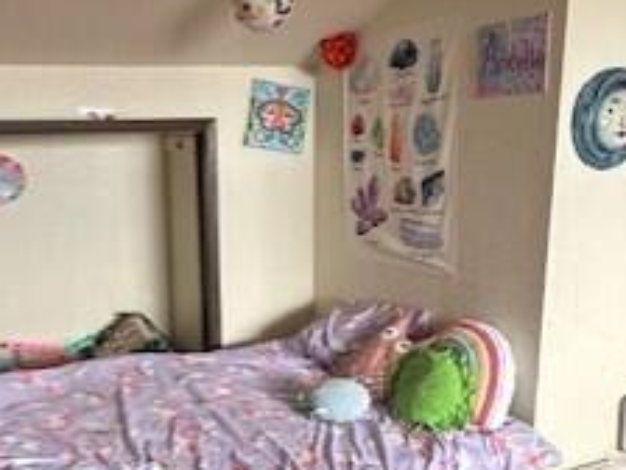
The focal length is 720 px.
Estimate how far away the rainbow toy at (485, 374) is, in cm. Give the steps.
Edge pixels: (459, 318), (501, 427)
True span: about 35.5 cm
Apparent span = sqrt((501 - 459)^2 + (427 - 318)^2) = 117 px
Depth = focal length * true span / apparent span = 720 * 35.5 / 117 = 218.5 cm
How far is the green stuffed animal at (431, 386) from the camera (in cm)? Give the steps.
Edge pixels: (435, 339), (434, 433)
True span: about 28.1 cm
Apparent span = sqrt((435 - 434)^2 + (433 - 339)^2) = 94 px
Depth = focal length * true span / apparent span = 720 * 28.1 / 94 = 215.2 cm
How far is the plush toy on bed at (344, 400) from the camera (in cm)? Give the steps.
Edge pixels: (310, 400), (371, 400)
True span: about 19.2 cm
Apparent span = 371 - 310 = 61 px
Depth = focal length * true span / apparent span = 720 * 19.2 / 61 = 226.6 cm
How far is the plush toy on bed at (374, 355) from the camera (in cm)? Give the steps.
Edge pixels: (406, 313), (365, 390)
True span: about 30.1 cm
Apparent span = sqrt((406 - 365)^2 + (390 - 313)^2) = 87 px
Depth = focal length * true span / apparent span = 720 * 30.1 / 87 = 249.1 cm
